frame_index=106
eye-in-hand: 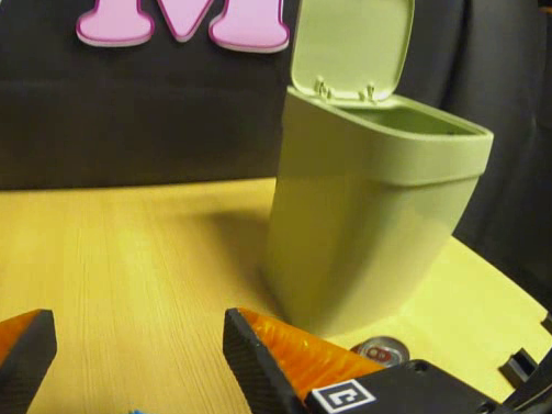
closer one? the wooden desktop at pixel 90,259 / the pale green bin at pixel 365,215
pale green bin

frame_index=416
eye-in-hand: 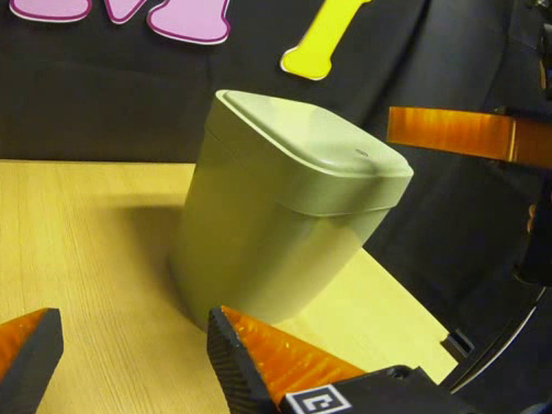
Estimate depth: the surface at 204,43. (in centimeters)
48

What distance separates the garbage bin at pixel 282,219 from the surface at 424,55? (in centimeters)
82

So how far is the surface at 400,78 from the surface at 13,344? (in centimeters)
101

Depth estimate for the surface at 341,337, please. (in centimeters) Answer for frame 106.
41

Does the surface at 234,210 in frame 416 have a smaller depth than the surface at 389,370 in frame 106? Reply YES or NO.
NO.

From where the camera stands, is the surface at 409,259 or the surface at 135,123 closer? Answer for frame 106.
surface at 409,259

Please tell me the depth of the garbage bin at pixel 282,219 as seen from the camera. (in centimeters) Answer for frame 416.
30

